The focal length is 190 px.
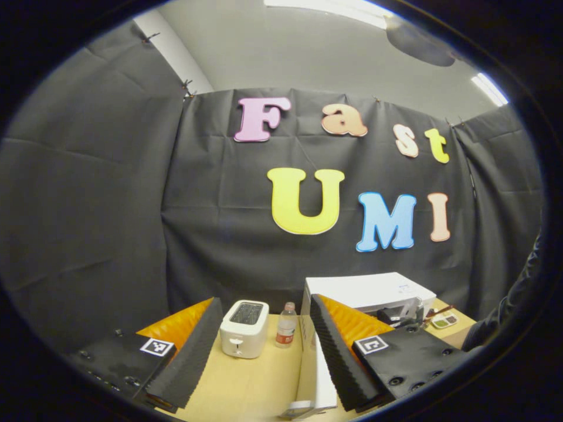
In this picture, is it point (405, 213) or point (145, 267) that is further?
point (405, 213)

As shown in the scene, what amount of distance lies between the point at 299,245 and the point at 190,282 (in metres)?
0.559

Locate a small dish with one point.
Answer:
[442, 320]

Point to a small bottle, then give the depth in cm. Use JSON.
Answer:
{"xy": [287, 332], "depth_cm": 50.9}

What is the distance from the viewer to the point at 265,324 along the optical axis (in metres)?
0.506

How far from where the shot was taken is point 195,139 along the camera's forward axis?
83.8 centimetres

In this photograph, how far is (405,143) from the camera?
863mm

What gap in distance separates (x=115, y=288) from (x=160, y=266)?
28.3cm

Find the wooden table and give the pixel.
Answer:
(251,387)

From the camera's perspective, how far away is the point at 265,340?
1.765 ft

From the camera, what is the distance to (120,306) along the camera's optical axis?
41.6 cm

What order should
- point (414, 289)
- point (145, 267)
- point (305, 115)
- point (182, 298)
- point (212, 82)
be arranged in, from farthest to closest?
point (212, 82) > point (305, 115) > point (182, 298) > point (145, 267) > point (414, 289)

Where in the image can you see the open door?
(321, 381)

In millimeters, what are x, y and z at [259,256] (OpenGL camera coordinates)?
(-93, -224, -785)

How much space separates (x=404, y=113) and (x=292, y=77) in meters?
1.615

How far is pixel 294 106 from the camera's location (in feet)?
2.951

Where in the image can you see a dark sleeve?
(509, 305)

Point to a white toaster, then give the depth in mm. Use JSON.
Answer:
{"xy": [244, 336], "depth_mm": 415}

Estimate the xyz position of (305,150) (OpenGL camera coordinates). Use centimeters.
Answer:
(12.1, 33.8, -87.5)

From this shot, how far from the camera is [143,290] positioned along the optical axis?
1.837 ft

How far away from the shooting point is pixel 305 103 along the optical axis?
90.3 cm

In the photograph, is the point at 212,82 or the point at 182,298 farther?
the point at 212,82

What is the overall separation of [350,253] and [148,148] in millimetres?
1072
